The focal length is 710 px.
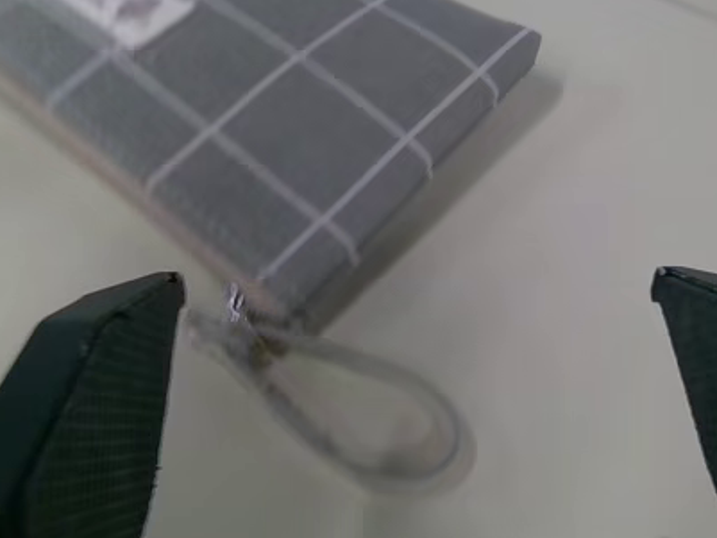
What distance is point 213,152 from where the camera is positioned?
17.4 cm

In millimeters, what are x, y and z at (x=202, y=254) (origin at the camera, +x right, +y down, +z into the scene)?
(-36, -3, 163)

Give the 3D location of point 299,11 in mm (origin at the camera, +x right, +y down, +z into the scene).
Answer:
(-17, -77, 209)

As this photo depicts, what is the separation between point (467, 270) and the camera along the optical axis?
177 mm

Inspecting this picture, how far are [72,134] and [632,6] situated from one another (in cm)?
20.4

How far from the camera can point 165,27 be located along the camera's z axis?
0.664 ft

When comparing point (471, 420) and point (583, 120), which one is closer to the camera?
point (471, 420)

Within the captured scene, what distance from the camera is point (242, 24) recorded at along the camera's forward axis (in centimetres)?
20.4

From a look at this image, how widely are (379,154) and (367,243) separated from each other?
0.024m

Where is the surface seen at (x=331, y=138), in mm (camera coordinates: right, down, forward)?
(-7, -33, 179)

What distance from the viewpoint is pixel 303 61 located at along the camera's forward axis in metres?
0.195

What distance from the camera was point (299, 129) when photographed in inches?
7.07

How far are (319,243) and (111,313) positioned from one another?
0.281 feet

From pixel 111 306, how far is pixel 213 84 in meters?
0.121

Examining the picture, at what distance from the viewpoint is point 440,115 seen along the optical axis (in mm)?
188

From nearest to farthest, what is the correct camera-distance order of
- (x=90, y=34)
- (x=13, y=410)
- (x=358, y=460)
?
(x=13, y=410), (x=358, y=460), (x=90, y=34)

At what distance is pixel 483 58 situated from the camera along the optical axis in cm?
20.3

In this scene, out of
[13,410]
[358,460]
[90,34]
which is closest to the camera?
[13,410]

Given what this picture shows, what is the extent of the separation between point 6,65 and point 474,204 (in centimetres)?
13.5

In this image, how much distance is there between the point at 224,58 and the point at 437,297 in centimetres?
8.9

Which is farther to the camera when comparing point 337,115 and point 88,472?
point 337,115

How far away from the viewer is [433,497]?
0.454 feet

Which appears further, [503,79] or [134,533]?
[503,79]
